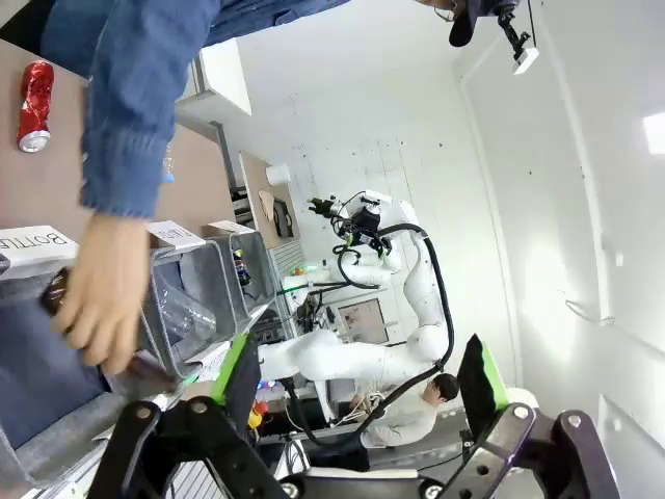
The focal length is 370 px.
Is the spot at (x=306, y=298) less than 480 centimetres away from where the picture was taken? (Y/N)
Y.
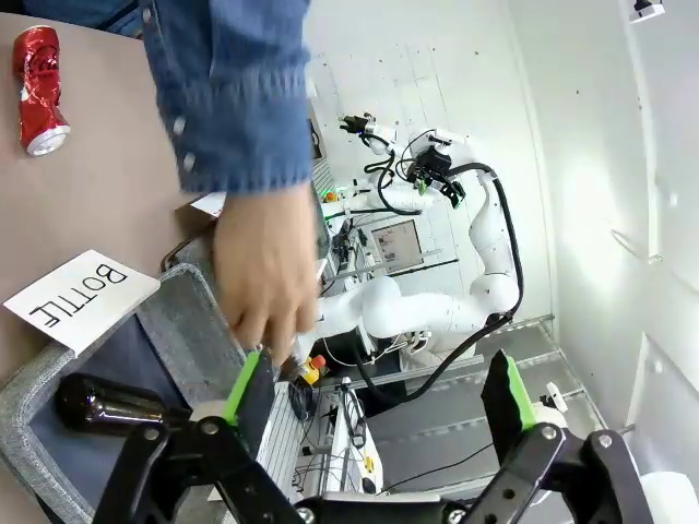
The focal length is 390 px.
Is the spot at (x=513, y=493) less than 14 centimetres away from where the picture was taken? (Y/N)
Y.
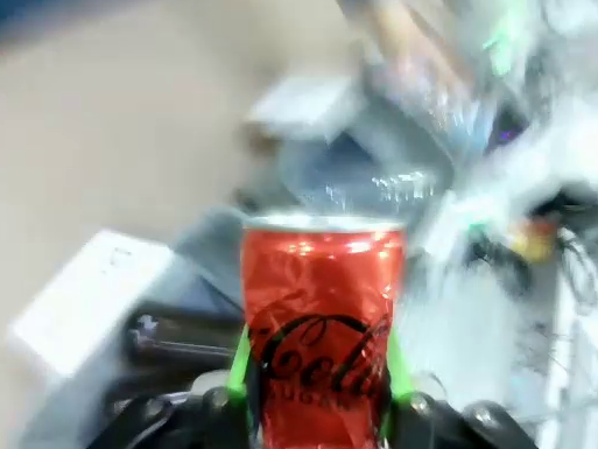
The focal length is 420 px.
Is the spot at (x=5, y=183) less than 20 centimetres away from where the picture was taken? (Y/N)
N.
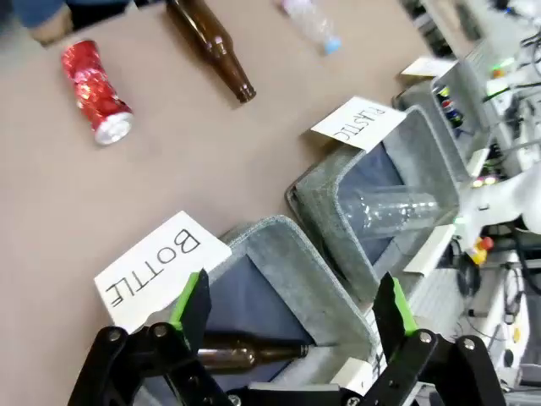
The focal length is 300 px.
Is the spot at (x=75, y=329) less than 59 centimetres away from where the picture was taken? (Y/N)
Y.
